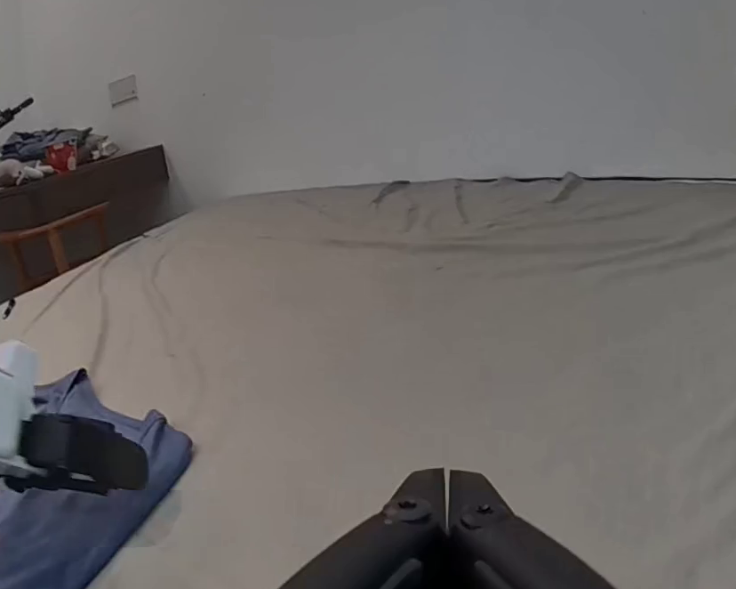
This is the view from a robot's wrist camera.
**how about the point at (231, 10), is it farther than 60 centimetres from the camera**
Yes.

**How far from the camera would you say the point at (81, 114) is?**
Its depth is about 191.8 centimetres.

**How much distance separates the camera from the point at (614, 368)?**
Looks like 44.7 centimetres.

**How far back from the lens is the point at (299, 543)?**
It's about 33.4 centimetres away.

